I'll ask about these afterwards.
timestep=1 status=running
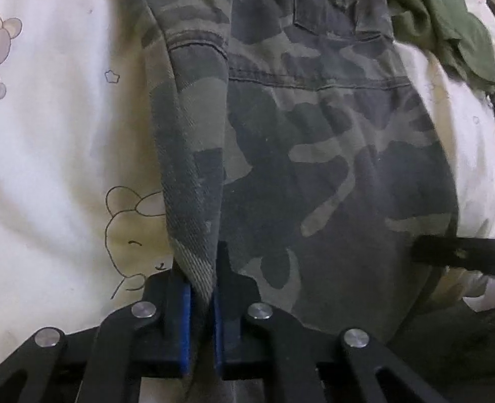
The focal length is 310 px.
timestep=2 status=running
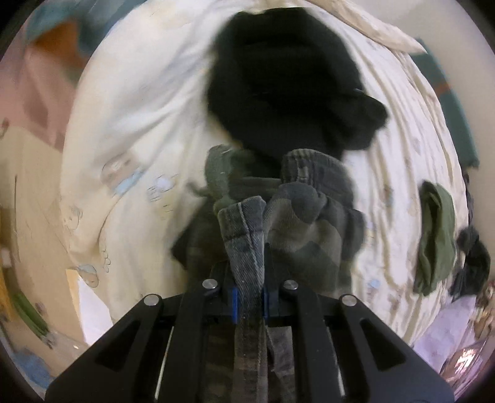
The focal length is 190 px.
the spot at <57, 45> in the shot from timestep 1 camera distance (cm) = 14.4
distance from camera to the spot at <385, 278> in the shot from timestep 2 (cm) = 31.6
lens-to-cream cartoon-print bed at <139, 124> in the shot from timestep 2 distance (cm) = 18.3
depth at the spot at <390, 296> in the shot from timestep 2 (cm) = 31.5
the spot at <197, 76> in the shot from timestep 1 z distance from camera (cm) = 14.6
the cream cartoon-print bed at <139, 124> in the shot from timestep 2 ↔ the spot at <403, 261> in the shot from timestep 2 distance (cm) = 59.0
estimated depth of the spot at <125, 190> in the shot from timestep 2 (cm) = 20.7
